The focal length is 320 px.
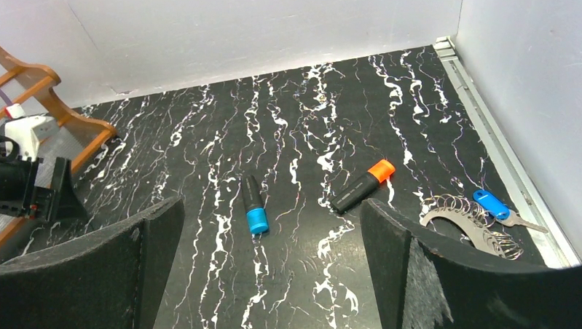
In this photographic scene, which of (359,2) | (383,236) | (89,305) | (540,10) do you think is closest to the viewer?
(89,305)

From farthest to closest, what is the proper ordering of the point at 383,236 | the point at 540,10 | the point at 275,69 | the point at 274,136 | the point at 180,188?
1. the point at 275,69
2. the point at 274,136
3. the point at 180,188
4. the point at 540,10
5. the point at 383,236

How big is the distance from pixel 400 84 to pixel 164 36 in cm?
50.5

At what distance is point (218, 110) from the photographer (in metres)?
0.665

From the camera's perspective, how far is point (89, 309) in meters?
0.076

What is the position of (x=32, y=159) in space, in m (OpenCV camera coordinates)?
(-0.387, -0.008, 0.462)

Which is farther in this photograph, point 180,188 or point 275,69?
point 275,69

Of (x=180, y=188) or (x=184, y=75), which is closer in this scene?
(x=180, y=188)

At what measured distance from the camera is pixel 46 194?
1.527ft

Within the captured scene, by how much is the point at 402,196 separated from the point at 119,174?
511 mm

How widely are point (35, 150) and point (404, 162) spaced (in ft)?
1.825

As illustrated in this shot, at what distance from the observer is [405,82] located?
599 mm

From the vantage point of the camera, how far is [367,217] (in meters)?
0.136

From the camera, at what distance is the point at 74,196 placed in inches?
19.93

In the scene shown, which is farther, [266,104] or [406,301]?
[266,104]

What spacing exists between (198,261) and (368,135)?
0.330 m

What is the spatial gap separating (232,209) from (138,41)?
471mm

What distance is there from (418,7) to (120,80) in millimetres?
696

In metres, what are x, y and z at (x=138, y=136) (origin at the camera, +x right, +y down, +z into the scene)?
(-0.324, -0.060, 0.665)

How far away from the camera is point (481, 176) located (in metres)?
0.435

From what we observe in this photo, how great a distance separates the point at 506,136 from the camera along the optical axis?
0.492 m

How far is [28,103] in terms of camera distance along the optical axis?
0.567 m

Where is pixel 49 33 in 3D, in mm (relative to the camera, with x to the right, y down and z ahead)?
(-534, -291, 686)
